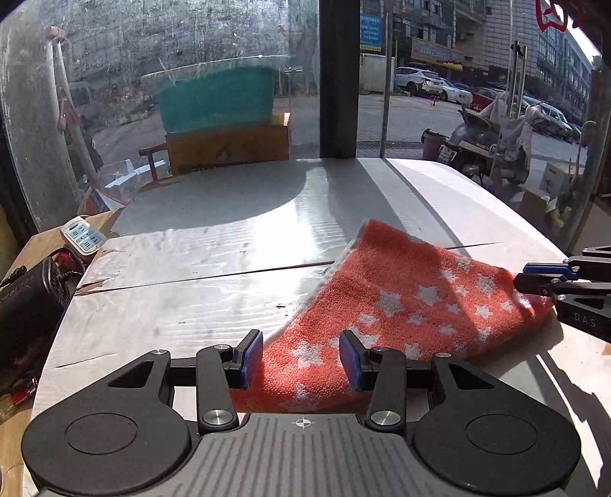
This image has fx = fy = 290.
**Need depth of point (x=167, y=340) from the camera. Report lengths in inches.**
8.3

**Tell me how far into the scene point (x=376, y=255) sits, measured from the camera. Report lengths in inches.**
9.9

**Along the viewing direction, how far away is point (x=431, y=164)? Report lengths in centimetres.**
54.5

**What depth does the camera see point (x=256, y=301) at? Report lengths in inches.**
9.6

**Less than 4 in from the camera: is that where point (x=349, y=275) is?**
no

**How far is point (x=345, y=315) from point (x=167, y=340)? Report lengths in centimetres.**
14.4

